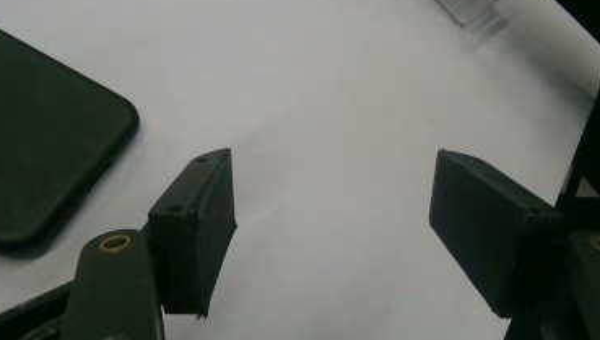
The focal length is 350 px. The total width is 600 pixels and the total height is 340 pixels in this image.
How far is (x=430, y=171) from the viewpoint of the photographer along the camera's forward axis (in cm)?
23.4

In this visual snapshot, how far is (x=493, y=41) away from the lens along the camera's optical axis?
0.345 m

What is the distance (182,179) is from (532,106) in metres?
0.345

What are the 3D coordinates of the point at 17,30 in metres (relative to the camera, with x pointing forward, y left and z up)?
(0.163, 0.132, 0.065)

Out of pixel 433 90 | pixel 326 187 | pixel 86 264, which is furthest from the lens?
pixel 433 90

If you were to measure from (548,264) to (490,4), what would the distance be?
32.7cm

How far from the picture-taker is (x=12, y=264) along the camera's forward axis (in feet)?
0.412

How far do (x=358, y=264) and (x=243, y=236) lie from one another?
6.2 cm

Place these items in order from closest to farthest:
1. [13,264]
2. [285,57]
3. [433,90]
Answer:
[13,264] < [285,57] < [433,90]

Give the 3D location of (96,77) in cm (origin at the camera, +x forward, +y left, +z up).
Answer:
(16.9, 9.8, 4.5)

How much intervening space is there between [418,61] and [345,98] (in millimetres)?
92

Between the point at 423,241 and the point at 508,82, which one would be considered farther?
the point at 508,82

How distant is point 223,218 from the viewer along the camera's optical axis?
96 mm

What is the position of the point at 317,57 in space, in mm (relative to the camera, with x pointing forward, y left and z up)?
(236, -12, 75)

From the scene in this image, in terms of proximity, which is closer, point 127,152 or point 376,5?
point 127,152

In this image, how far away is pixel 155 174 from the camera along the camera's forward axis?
0.525ft

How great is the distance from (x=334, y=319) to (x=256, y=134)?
3.99 inches

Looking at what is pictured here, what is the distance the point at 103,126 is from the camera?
5.90 inches

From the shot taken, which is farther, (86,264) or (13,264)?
(13,264)

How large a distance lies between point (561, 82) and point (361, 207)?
1.031 ft

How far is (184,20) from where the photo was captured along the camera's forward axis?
0.205 meters

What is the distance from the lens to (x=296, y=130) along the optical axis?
0.667 feet

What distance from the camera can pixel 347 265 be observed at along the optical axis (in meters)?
0.180
